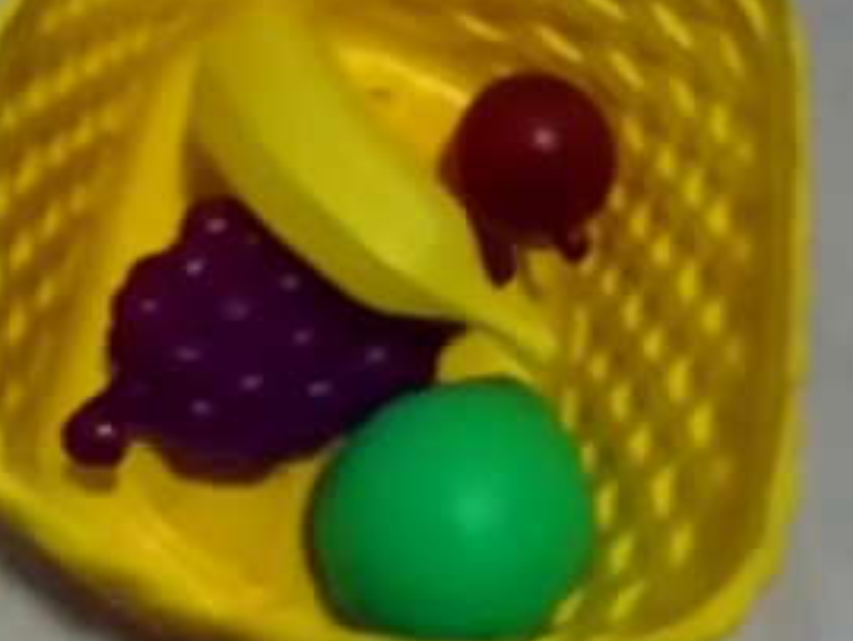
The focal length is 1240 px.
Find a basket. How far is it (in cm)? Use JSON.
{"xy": [11, 252], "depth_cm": 26.0}
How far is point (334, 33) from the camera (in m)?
0.356
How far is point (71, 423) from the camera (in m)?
0.286
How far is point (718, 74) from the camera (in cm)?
29.9
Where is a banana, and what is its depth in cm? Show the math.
Position in the image: (325, 153)
Edge pixels: (306, 259), (419, 163)
Size in pixels = sqrt((419 - 306)**2 + (259 - 163)**2) = 148 px
Physical size ~ 3.3 cm
Distance from the camera = focal length * physical size / size in pixels = 1240 * 3.3 / 148 = 27.6 cm
